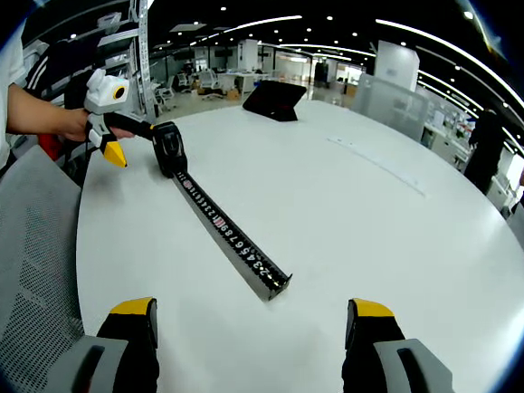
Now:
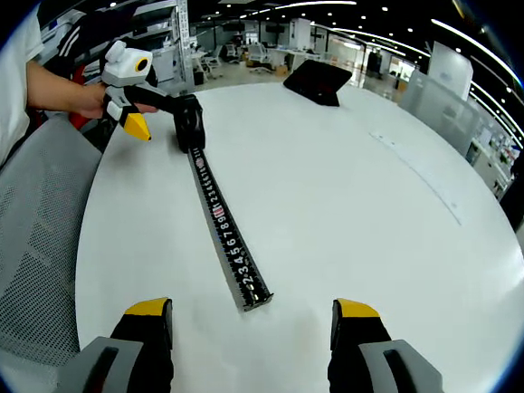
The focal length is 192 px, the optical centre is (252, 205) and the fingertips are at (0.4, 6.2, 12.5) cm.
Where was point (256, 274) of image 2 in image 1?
[271, 265]
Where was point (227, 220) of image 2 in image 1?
[230, 227]
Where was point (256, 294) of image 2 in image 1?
[275, 281]
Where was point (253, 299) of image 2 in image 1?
[275, 285]
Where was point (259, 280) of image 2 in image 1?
[274, 269]
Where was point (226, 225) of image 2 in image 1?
[230, 231]
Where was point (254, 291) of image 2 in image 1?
[273, 279]
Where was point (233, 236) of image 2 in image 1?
[239, 239]
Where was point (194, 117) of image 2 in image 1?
[176, 142]
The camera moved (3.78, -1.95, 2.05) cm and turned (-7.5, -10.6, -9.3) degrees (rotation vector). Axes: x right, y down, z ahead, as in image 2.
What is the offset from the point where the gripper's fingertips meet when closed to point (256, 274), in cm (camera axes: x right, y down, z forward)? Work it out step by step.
In image 1: (271, 265)
Lens distortion: small
With the camera's turn undone = (271, 265) rotated by (7.5, 10.6, 9.3) degrees = (299, 245)
Shift in x = 299 - 256 = 43 px
Pixels from centre = 299 - 252 = 47 px
Depth = (focal length × move right - pixels from centre × move ahead) / shift = (192 × 3.78 - 47 × 2.05) / 43 = (725.76 - 96.35) / 43 = 629.41 / 43 = 14.6 cm
Right of the camera ≈ 0.3 cm
Down from the camera ≈ 5.5 cm
Offset = (right, down, depth) - fingertips = (0.3, 5.5, 14.6) - (0.4, 6.2, 12.5) = (-0.1, -0.7, 2.1) cm
Is that point where the fingertips would close? no
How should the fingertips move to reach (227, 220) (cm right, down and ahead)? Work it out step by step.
In image 1: (230, 227)
Lens distortion: small
With the camera's turn undone = (230, 227) rotated by (7.5, 10.6, 9.3) degrees = (264, 201)
Shift in x = 264 - 227 = 37 px
Pixels from centre = 264 - 252 = 12 px
Depth = (focal length × move right - pixels from centre × move ahead) / shift = (192 × 3.78 - 12 × 2.05) / 37 = (725.76 - 24.6) / 37 = 701.16 / 37 = 19.0 cm
Right of the camera = (x - centre x) × depth / focal length = (227 - 252) × 19.0 / 192 = -2.5 cm
Down from the camera = (y - centre y) × depth / focal length = (220 - 205) × 19.0 / 192 = 1.5 cm
Offset = (right, down, depth) - fingertips = (-2.5, 1.5, 19.0) - (0.4, 6.2, 12.5) = (-2.9, -4.7, 6.5) cm
Is that point where the fingertips would close? no
